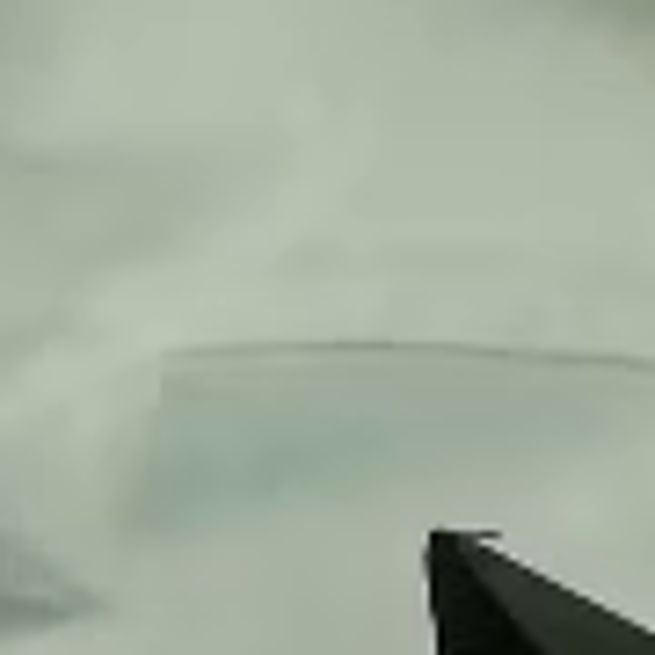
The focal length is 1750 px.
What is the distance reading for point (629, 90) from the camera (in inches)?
10.22

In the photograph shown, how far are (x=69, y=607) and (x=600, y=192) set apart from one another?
3.88 inches

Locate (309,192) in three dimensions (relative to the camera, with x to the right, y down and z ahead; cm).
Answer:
(-0.2, -1.8, 23.8)

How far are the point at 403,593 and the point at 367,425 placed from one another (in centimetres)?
3.5

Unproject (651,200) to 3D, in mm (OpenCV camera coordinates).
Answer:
(48, -19, 270)

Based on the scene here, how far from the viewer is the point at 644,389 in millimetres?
289

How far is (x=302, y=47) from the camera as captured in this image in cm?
22.7

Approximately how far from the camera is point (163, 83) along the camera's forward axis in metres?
0.22

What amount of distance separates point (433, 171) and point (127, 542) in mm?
68

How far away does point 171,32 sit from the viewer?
216mm

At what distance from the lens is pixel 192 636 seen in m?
0.26

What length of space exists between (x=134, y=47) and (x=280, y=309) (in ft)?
0.15

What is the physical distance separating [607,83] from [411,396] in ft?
0.17

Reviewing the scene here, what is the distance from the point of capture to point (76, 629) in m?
0.25

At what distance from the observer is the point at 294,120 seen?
0.23 meters

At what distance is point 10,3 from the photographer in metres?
0.20

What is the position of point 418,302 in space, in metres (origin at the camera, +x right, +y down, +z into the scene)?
(0.013, -0.004, 0.255)

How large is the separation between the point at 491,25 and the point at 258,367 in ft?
0.18
